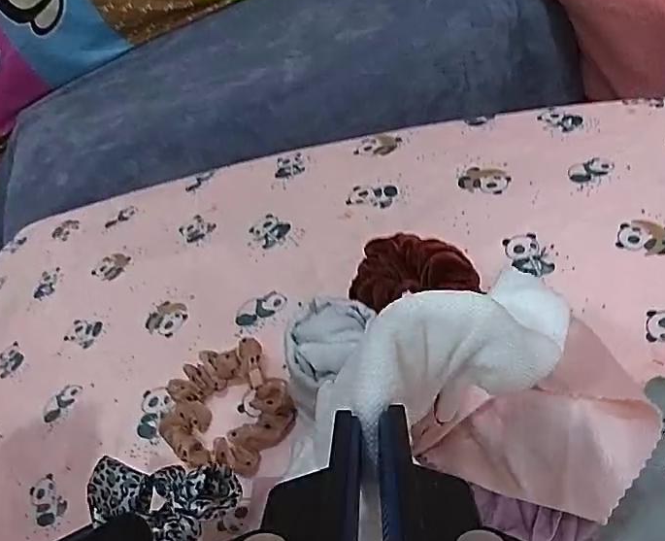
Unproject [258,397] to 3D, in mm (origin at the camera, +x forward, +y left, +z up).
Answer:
(302, 38, -65)

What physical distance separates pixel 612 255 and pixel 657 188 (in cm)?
6.8

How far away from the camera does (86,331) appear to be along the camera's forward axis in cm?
40.5

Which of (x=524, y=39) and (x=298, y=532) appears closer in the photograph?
(x=298, y=532)

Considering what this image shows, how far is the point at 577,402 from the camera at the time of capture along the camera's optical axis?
181 mm

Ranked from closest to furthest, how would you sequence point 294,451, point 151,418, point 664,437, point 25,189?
point 664,437, point 294,451, point 151,418, point 25,189

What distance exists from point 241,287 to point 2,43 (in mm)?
663

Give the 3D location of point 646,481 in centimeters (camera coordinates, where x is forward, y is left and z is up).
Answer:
(20.9, -12.6, -8.5)

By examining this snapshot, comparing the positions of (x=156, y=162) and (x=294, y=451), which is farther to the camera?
(x=156, y=162)

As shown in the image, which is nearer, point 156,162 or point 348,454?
point 348,454

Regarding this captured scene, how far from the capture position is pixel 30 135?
747 millimetres

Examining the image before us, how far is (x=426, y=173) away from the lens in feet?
1.32

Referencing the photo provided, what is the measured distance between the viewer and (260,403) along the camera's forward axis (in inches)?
11.79

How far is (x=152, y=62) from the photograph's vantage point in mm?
795

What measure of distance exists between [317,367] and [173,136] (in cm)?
41.6

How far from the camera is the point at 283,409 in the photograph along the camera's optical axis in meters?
0.29

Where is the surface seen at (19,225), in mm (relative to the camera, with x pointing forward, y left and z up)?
(585, 336, 49)

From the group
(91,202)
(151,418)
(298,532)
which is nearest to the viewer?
(298,532)

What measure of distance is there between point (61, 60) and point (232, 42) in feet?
0.91

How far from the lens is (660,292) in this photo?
0.28m

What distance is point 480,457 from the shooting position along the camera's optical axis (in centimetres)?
19.8

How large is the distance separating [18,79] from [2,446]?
0.66 meters

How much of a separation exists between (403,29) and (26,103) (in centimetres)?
58.5
